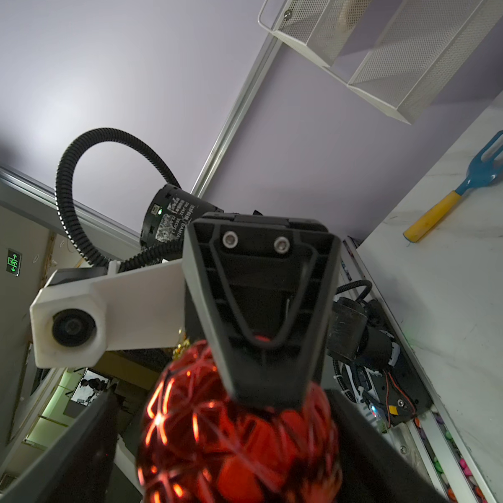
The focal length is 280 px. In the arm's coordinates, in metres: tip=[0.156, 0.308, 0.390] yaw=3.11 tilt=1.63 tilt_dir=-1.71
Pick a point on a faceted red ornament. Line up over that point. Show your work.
Faceted red ornament: at (204, 435)
Where the gripper would land: (216, 407)
Offset right in the image ≈ 0.010 m (measured in the arm's xy plane; from this camera angle, the point appears left of the landing spot)
Offset up in the image ≈ -0.021 m
Image right, in the arm's axes = (cos(yaw), sin(yaw)) = (cos(3.11), sin(3.11)) = (-1.000, 0.032)
Image up, in the arm's axes = (-sin(yaw), cos(yaw)) = (-0.032, -1.000)
Move = offset right × image right + offset up × image up = 0.010 × (-1.000, 0.032) + (-0.021) × (-0.032, -1.000) = (-0.009, 0.021) m
Target = tip + move = (0.156, 0.308) + (-0.009, 0.021) = (0.147, 0.329) m
Length of the move = √((-0.009)² + 0.021²) = 0.023 m
Lined up to begin with (within 0.02 m)? 0.023 ≥ 0.02, so no
